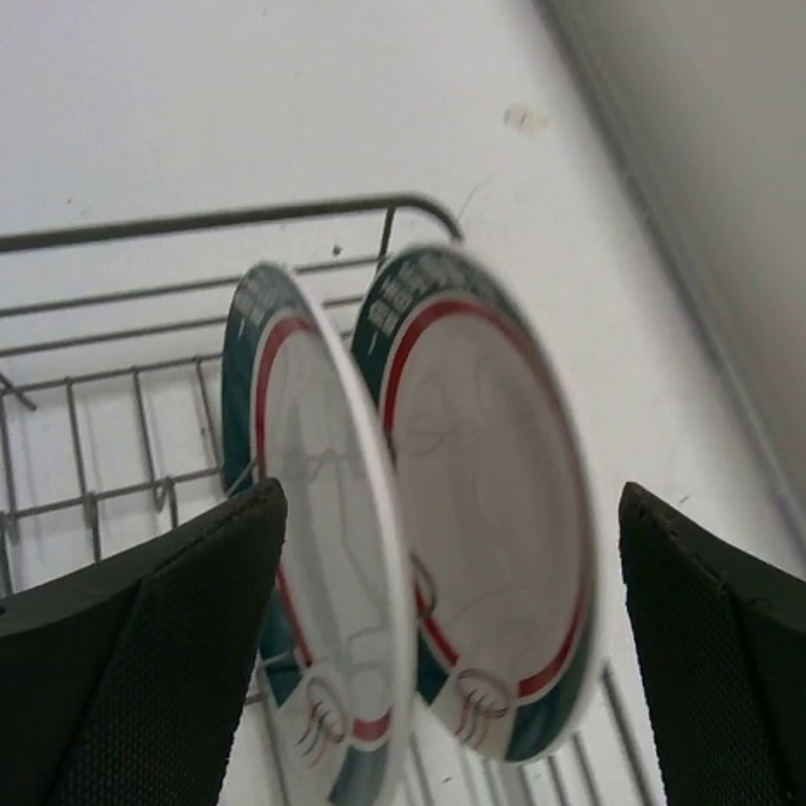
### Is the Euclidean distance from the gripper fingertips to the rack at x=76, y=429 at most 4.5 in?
no

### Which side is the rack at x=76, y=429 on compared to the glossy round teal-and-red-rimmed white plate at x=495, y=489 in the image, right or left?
left

